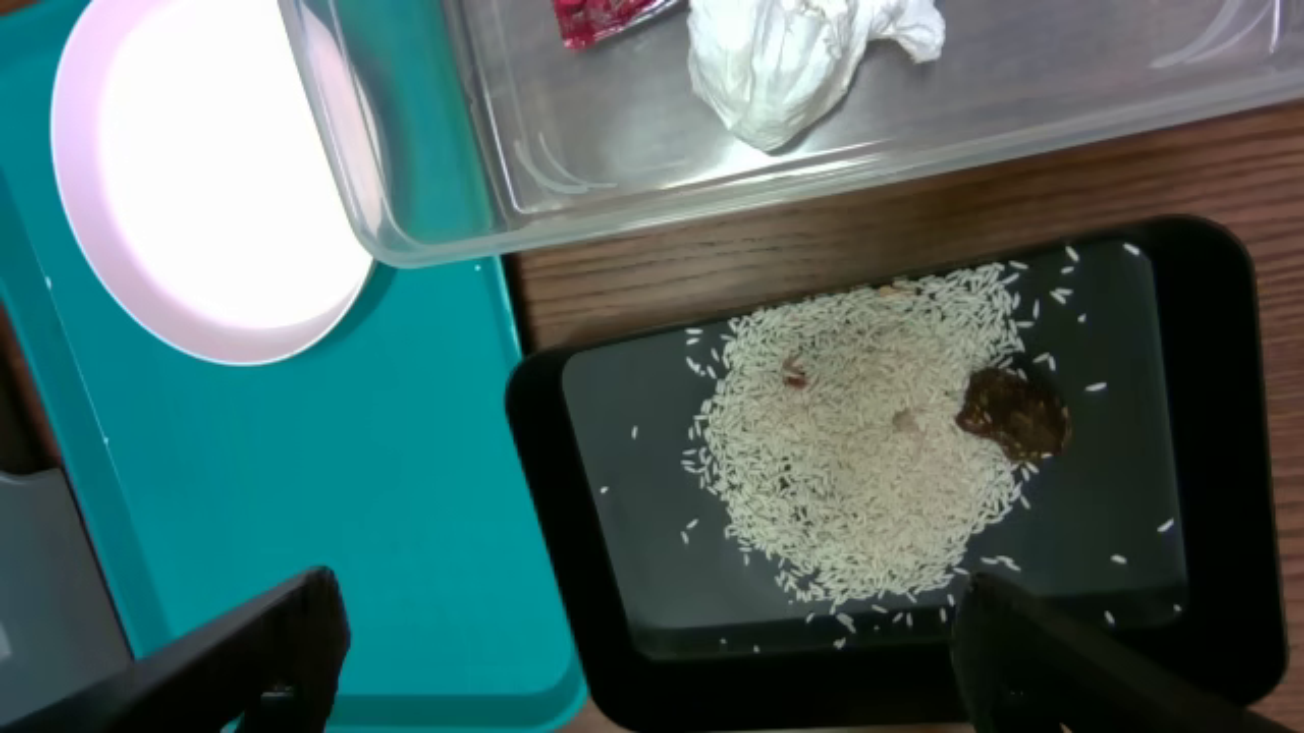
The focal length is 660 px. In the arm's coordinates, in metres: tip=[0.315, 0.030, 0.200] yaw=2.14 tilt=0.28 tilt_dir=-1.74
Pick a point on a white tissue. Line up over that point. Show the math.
White tissue: pixel (777, 53)
Spot straight below the gripper: (746, 336)
Offset right in the picture ≈ 0.008 m
Offset up in the picture ≈ 0.104 m
Picture right, in the arm's axes = (cos(yaw), sin(yaw)) = (cos(2.14), sin(2.14)) = (-0.539, 0.842)
Picture up, in the arm's axes = (-sin(yaw), cos(yaw)) = (-0.842, -0.539)
Move = offset right · picture right + offset up · picture up = 0.008 · (-0.539, 0.842) + 0.104 · (-0.842, -0.539) = (-0.092, -0.049) m
Goal = tip + move = (0.315, 0.030) + (-0.092, -0.049) = (0.223, -0.019) m
Distance to move = √((-0.092)² + (-0.049)²) = 0.104 m
Lined up before moving (within 0.02 m)? 0.104 ≥ 0.02, so no
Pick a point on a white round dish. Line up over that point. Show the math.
White round dish: pixel (229, 257)
Spot straight below the gripper: (746, 336)
Offset right in the picture ≈ -0.269 m
Offset up in the picture ≈ 0.027 m
Picture right, in the arm's axes = (cos(yaw), sin(yaw)) = (cos(2.14), sin(2.14)) = (-0.539, 0.842)
Picture up, in the arm's axes = (-sin(yaw), cos(yaw)) = (-0.842, -0.539)
Move = offset right · picture right + offset up · picture up = -0.269 · (-0.539, 0.842) + 0.027 · (-0.842, -0.539) = (0.122, -0.241) m
Goal = tip + move = (0.315, 0.030) + (0.122, -0.241) = (0.437, -0.211) m
Distance to move = √(0.122² + (-0.241)²) = 0.270 m
Lined up before moving (within 0.02 m)? 0.270 ≥ 0.02, so no
